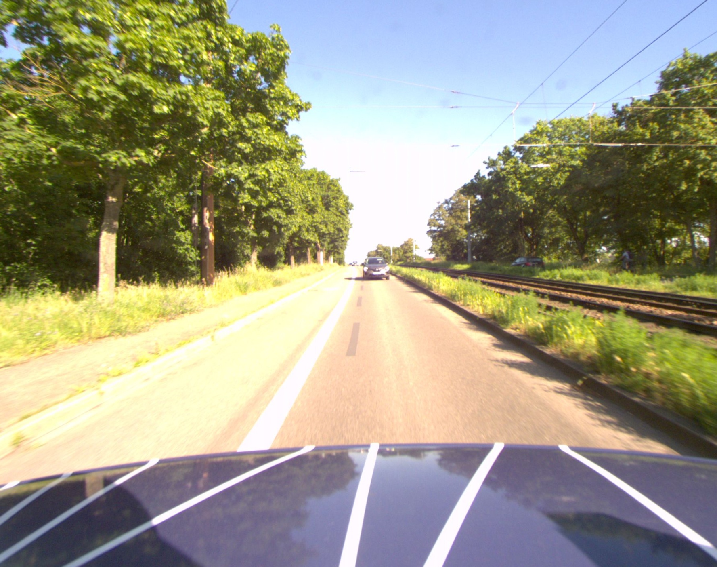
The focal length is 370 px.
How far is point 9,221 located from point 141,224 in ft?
15.4

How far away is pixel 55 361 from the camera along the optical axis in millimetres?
6291

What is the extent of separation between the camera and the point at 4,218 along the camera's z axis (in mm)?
11650

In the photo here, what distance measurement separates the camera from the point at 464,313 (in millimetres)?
9416

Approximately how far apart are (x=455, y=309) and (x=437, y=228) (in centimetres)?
6079

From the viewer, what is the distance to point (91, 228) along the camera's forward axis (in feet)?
44.0

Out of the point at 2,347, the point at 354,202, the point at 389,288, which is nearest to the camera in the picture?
the point at 2,347

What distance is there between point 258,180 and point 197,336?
391 centimetres

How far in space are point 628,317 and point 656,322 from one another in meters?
0.78

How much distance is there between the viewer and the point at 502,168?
4019 centimetres

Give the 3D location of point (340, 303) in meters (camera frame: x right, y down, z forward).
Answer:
(-0.61, 0.71, 13.49)

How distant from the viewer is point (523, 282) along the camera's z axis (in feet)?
59.9

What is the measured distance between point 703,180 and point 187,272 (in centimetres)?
2870

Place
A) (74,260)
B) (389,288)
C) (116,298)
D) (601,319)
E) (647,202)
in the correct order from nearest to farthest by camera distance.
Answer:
(601,319) → (116,298) → (74,260) → (389,288) → (647,202)

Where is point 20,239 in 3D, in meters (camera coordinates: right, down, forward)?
(-12.61, -1.69, 14.35)

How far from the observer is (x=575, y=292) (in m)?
13.6

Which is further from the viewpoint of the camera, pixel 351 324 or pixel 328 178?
pixel 328 178

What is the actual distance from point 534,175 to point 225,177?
35.9 m

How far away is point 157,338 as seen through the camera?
786cm

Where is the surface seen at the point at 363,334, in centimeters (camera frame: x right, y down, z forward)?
(16, 110, 810)

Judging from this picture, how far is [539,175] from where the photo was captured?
3468 cm

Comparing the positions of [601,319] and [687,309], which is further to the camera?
[687,309]
